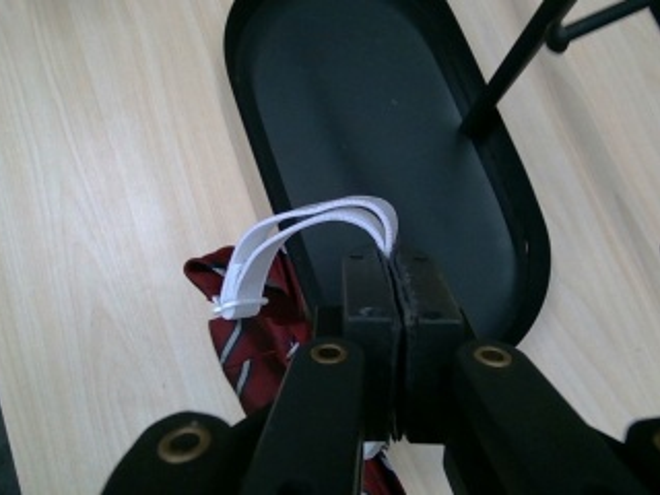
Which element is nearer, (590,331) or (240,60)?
(590,331)

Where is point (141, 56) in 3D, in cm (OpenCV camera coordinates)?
(-13.4, -13.6, 32.0)

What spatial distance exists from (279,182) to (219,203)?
0.042 m

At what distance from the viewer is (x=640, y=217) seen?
11.94 inches

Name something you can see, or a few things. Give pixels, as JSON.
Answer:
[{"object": "strap", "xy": [240, 283]}]

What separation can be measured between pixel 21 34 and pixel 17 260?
0.541 ft

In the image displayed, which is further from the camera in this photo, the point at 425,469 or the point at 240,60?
the point at 240,60

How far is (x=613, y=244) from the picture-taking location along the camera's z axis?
30.0 cm

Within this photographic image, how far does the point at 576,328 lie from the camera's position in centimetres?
28.9

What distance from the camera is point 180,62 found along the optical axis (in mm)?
320

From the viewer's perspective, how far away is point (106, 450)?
272mm

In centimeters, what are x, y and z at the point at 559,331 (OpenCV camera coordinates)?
(15.0, 5.5, 28.9)

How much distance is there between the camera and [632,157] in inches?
12.22

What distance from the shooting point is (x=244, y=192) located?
30.3 centimetres

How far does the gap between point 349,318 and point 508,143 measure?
0.247m

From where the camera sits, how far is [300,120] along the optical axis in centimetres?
30.9

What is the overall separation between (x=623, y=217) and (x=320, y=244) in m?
0.210

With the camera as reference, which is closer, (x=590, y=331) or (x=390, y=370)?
(x=390, y=370)
